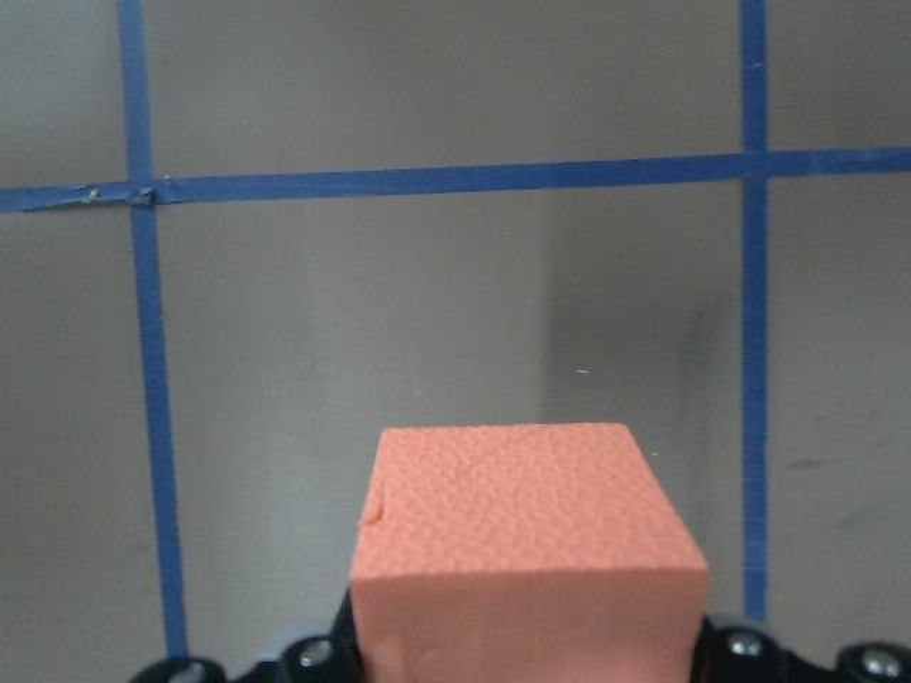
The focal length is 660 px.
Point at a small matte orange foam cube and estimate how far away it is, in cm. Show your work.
Pixel: (527, 554)
Edge pixels: (356, 553), (699, 553)
Size in the image = 699 - 356 = 343 px
Real size: about 5.8 cm
Distance = focal length * real size / size in the image = 660 * 5.8 / 343 = 11.2 cm
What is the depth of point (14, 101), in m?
0.262
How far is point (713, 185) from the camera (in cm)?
25.5
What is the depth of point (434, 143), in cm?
25.7
